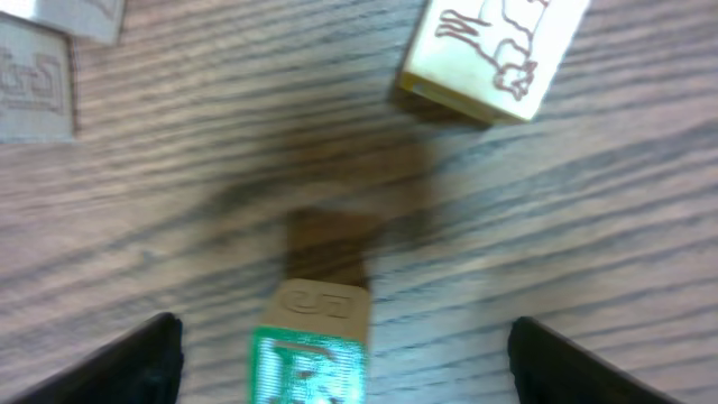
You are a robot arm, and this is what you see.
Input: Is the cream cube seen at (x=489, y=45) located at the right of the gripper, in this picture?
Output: yes
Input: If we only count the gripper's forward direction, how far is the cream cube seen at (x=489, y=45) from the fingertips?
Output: Around 0.9 centimeters to go.
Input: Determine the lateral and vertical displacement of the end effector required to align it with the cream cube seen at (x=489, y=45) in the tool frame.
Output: The gripper should go 2.8 centimeters right and 6.9 centimeters up.
